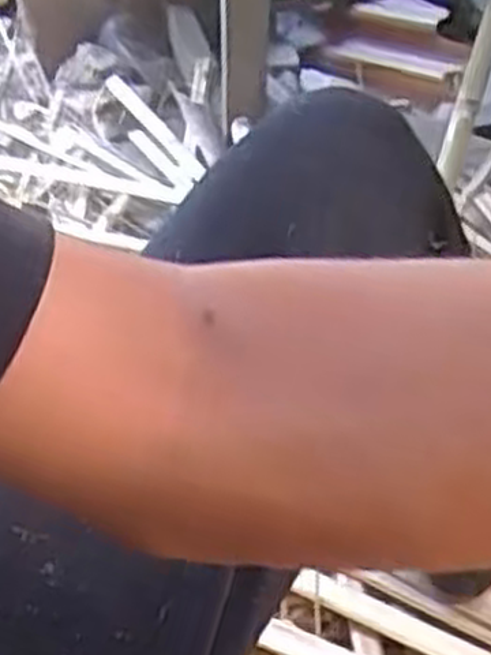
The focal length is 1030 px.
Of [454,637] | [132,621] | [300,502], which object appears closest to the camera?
[300,502]

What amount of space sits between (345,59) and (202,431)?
1.303 metres

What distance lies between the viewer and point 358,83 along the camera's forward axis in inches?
58.37

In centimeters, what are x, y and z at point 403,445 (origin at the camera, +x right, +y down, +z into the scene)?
(3.6, 2.7, 23.1)

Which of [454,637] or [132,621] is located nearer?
[132,621]

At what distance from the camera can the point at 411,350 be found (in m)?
0.236

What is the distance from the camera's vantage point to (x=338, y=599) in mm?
808

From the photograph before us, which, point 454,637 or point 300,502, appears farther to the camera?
point 454,637

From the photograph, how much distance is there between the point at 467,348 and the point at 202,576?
18.7 cm

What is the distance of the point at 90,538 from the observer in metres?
0.393

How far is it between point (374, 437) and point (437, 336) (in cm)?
2.7

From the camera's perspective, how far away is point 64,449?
25.0cm

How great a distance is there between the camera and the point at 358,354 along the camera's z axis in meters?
0.242

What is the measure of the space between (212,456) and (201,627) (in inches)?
6.28

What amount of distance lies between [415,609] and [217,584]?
46.4cm

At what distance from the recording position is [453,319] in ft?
0.769

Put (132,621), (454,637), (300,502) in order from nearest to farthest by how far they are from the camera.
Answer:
(300,502) < (132,621) < (454,637)

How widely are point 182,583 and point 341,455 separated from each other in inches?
6.60

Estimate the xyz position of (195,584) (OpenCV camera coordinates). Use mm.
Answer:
(-19, 96, 381)

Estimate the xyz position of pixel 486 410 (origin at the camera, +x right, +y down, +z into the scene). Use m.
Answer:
(0.053, 0.018, 0.225)

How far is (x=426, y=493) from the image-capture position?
231 millimetres

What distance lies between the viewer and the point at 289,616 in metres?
0.823
